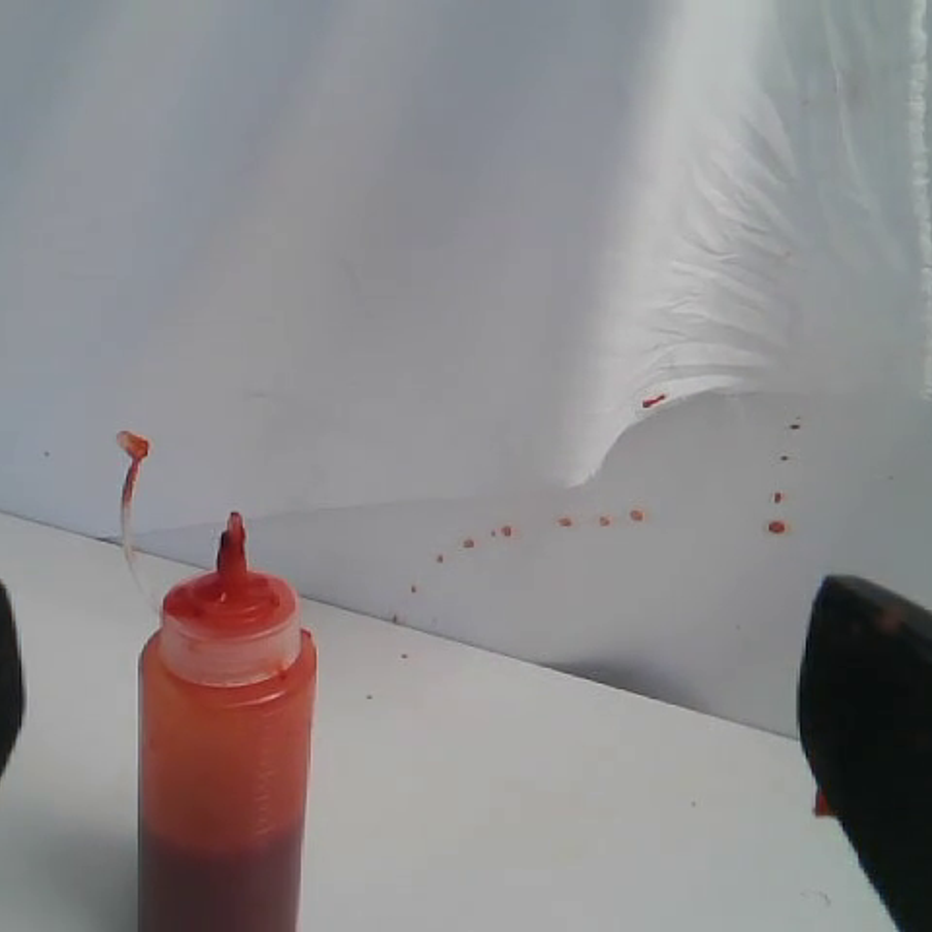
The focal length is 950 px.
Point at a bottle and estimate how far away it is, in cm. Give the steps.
Pixel: (226, 760)
Edge pixels: (140, 722), (311, 722)
Apparent size = 311 - 140 = 171 px
Actual size ~ 6.7 cm
Distance = focal length * actual size / apparent size = 950 * 6.7 / 171 = 37.2 cm
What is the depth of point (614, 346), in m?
0.488
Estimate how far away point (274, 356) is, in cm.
63.6
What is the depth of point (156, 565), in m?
0.732
